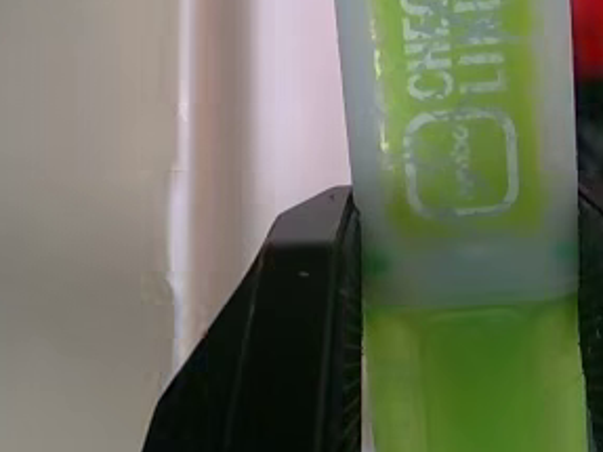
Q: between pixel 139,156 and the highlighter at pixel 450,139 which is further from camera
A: Pixel 139,156.
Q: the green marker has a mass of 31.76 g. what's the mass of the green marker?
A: the green marker's mass is 31.76 g.
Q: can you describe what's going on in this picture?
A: a bright green highlighter with a frosted, see-through section and white printing is seen up close, right next to a dark angular part that looks like a gripper finger. the left side is a plain pale surface with a lighter vertical band. there's also a bit of red in the top right corner.
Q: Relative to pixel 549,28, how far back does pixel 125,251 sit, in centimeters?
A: 7.9 centimeters.
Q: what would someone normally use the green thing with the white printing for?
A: highlighting text
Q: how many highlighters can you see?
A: just one
